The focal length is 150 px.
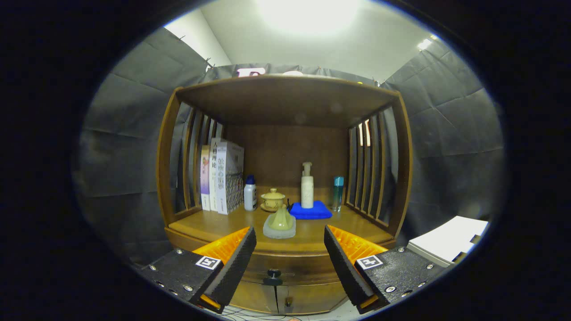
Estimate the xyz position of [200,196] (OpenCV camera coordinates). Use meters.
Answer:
(-0.287, 0.113, 0.403)

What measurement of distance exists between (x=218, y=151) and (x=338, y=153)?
0.459 meters

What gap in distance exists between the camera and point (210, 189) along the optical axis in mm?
409

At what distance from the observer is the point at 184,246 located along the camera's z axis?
0.220 m

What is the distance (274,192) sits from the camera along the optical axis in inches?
19.05

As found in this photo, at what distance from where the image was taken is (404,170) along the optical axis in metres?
0.243

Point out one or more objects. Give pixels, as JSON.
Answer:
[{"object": "drawer knob", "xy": [272, 275]}]

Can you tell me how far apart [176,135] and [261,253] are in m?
0.969

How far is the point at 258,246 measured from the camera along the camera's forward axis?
0.246 m

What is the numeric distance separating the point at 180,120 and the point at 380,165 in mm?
1157

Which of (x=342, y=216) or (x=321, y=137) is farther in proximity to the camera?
(x=321, y=137)

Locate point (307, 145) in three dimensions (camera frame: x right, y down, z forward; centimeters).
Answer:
(7.4, -10.0, 58.5)

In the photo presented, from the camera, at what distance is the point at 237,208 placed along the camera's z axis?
468 mm

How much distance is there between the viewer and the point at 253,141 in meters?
0.581

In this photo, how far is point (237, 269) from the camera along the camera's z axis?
7.4 cm

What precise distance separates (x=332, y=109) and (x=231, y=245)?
0.433m

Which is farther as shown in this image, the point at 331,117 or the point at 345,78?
the point at 345,78
